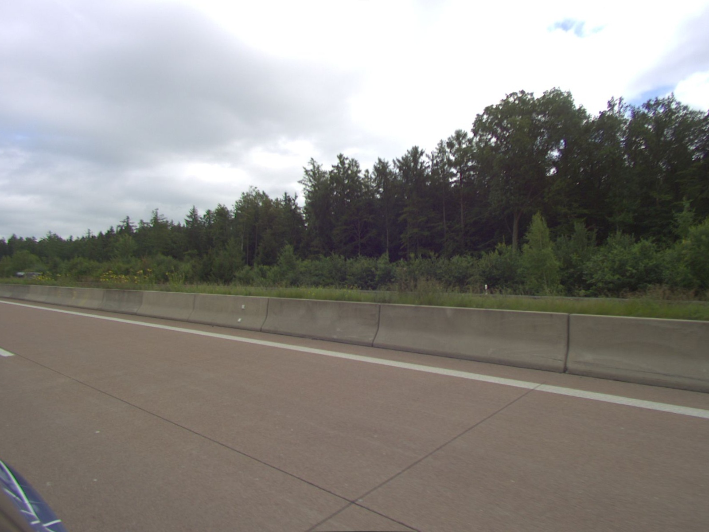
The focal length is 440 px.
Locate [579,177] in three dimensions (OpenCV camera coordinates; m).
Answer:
(29.13, -11.00, 56.18)

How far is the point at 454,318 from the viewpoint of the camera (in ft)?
24.7

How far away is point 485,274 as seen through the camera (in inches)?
1824

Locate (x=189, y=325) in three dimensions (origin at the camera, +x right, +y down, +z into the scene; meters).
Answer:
(-4.60, 1.62, 12.52)

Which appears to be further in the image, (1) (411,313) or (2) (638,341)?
(1) (411,313)

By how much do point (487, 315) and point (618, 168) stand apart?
5859cm

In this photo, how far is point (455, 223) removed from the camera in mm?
76444

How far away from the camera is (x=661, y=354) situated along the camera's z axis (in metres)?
5.53

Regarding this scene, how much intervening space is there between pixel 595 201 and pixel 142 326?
60.6m

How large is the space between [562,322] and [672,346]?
135 centimetres

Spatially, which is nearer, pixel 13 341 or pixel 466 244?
pixel 13 341

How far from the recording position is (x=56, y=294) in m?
21.7

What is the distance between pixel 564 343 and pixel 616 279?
35.0m

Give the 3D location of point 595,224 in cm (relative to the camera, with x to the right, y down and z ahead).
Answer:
(3250, -542, 5864)

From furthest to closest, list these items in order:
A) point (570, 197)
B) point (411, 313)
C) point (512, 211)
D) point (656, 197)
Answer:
point (512, 211)
point (570, 197)
point (656, 197)
point (411, 313)

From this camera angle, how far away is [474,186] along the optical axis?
75211 mm

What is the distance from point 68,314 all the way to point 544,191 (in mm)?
56041

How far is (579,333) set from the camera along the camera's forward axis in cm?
619

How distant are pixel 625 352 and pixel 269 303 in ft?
24.9

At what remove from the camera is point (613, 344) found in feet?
19.3

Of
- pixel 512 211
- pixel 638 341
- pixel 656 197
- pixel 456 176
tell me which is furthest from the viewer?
pixel 456 176

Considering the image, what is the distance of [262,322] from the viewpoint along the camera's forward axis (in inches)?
428

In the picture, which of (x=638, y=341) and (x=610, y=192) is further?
(x=610, y=192)
